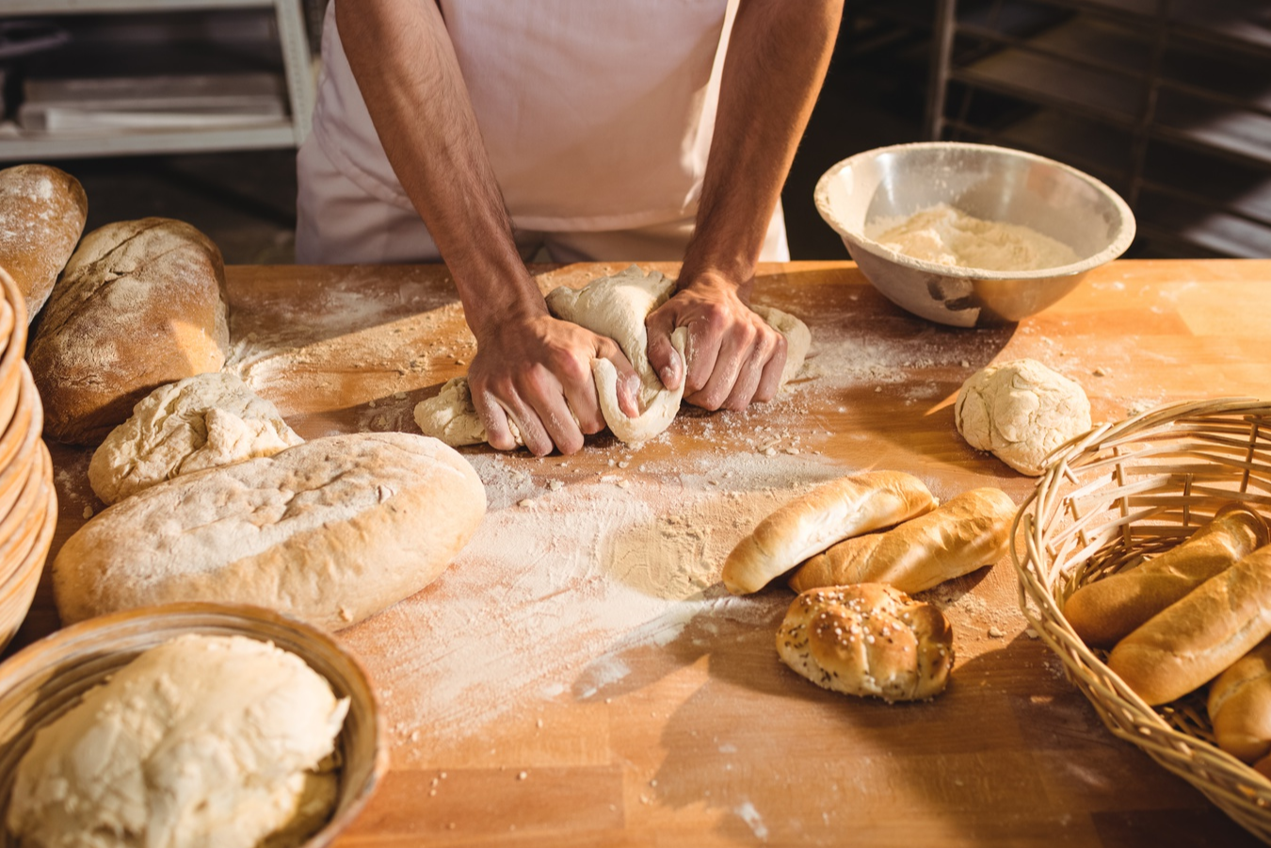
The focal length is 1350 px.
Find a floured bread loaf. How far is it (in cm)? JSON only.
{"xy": [281, 531], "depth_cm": 91.5}
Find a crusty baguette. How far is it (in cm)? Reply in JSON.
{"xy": [919, 546], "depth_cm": 95.5}
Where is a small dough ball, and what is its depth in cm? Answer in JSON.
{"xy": [187, 435], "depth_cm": 102.1}
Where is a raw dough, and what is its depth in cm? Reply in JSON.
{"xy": [628, 330], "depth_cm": 112.8}
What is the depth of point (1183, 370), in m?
1.193
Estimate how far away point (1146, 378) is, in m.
1.186
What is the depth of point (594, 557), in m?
1.000
